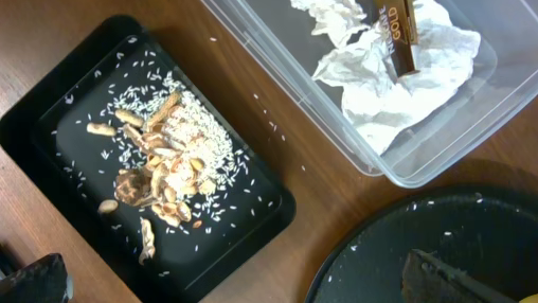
Is the brownish wrapper scrap within a radius of 200 millimetres around the gripper fingertips?
no
